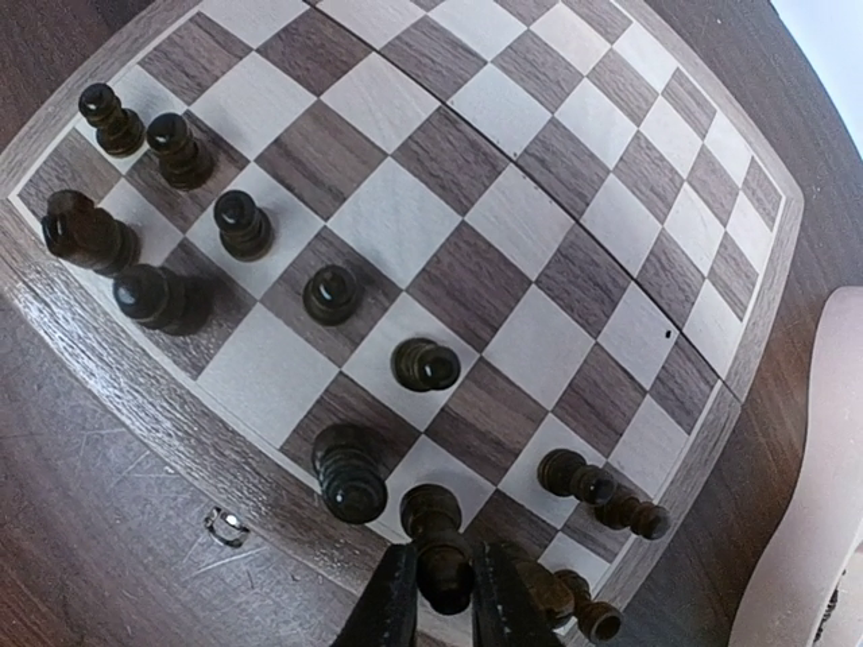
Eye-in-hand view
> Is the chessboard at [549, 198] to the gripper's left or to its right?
I'd say right.
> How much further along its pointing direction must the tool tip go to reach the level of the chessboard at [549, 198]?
About 9.2 cm.
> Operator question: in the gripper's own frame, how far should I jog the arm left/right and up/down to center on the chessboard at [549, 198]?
Go 3.6 cm right and 6.5 cm up.
